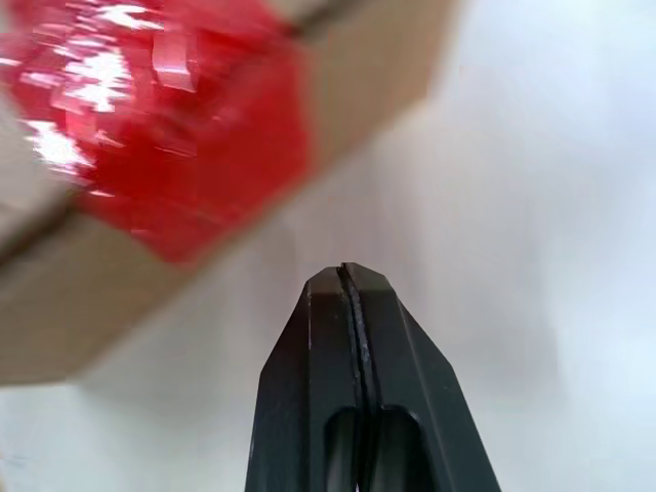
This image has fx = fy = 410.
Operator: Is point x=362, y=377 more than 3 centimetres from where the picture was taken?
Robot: yes
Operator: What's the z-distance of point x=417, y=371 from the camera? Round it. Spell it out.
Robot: six centimetres
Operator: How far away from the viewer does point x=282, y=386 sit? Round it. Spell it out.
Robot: six centimetres
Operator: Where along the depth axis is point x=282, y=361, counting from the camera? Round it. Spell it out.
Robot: seven centimetres
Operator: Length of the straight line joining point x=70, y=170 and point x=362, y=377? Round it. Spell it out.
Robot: six centimetres
